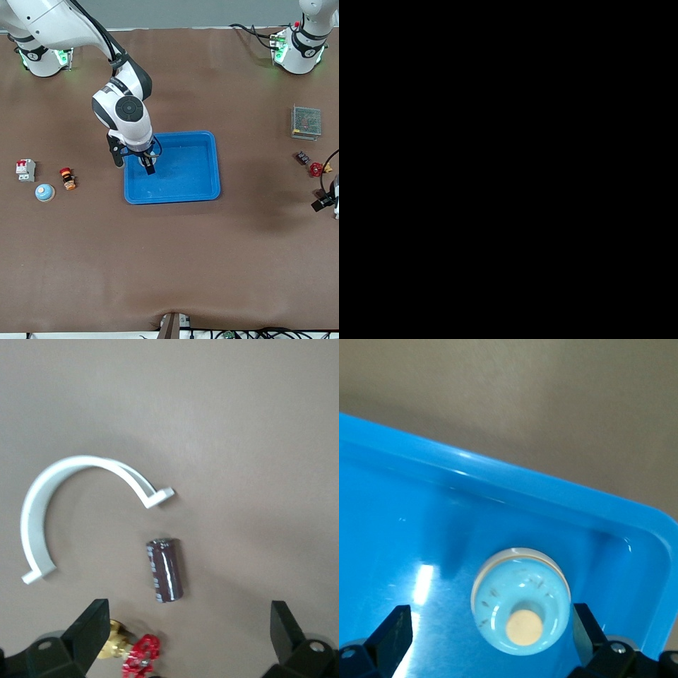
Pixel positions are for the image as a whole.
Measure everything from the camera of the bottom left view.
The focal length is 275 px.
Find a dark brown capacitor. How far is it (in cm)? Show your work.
Position in the image: (167, 570)
Edge pixels: (161, 538), (169, 602)
Size in the image = √((169 - 161)² + (602 - 538)²) = 64 px
Physical size ≈ 6.6 cm
Depth = focal length × physical size / size in the image = 275 × 6.6 / 64 = 28.4 cm
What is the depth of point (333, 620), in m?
0.28
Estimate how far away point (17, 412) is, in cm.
31.3
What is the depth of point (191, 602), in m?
0.30
